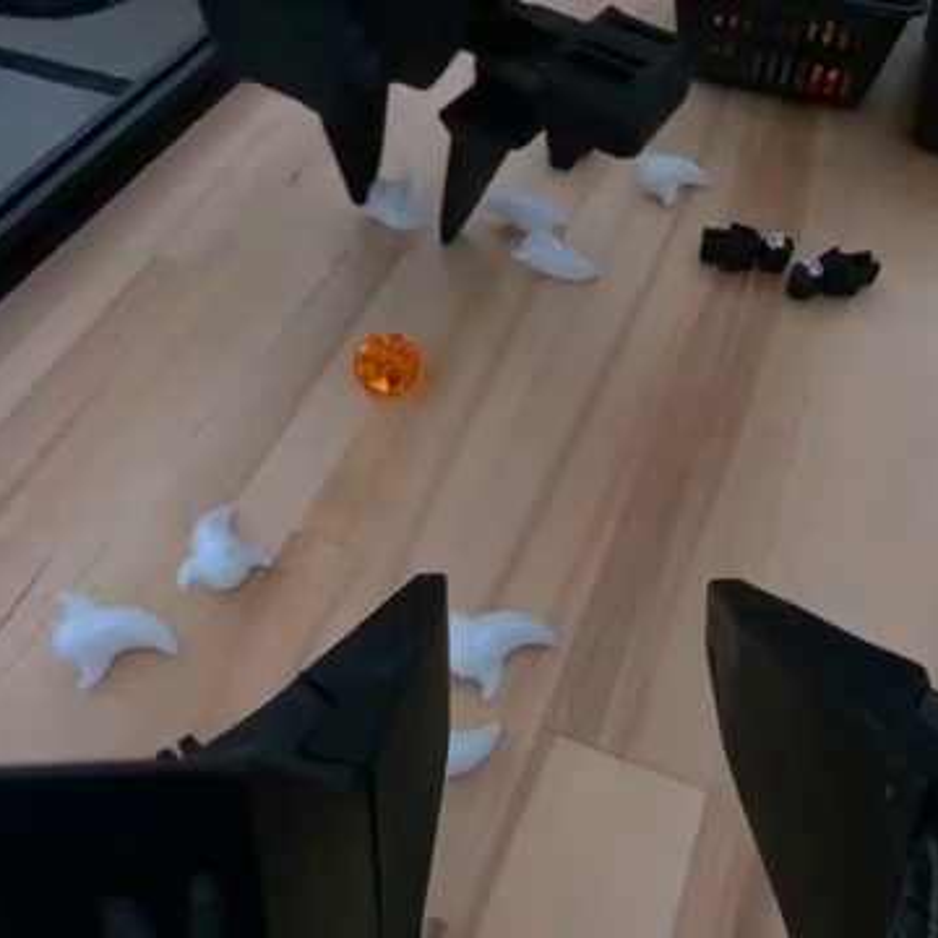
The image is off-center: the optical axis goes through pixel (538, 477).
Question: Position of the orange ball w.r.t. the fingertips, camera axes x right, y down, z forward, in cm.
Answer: (-6.0, -6.0, 17.8)

